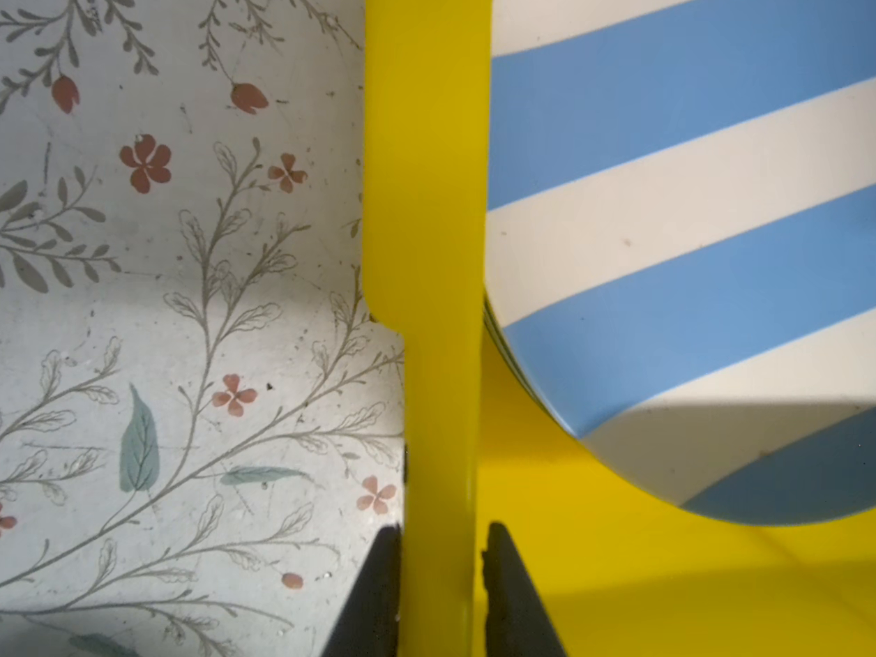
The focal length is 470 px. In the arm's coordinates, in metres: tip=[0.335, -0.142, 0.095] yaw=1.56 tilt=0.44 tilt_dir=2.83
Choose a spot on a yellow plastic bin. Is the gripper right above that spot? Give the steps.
Yellow plastic bin: at (423, 155)
Spot straight below the gripper: (436, 555)
Error right in the image ~ -0.004 m
Error up in the image ~ 0.071 m
Image right, in the arm's axes = (cos(yaw), sin(yaw)) = (cos(1.56), sin(1.56)) = (0.011, 1.000)
Image up, in the arm's axes = (-sin(yaw), cos(yaw)) = (-1.000, 0.011)
Move = error right * image right + error up * image up = -0.004 * (0.011, 1.000) + 0.071 * (-1.000, 0.011) = (-0.071, -0.003) m
Target = tip + move = (0.335, -0.142) + (-0.071, -0.003) = (0.264, -0.145) m
Distance to move = sqrt((-0.071)**2 + (-0.003)**2) = 0.071 m
Lined up (within 0.02 m)? 0.071 >= 0.02, so no
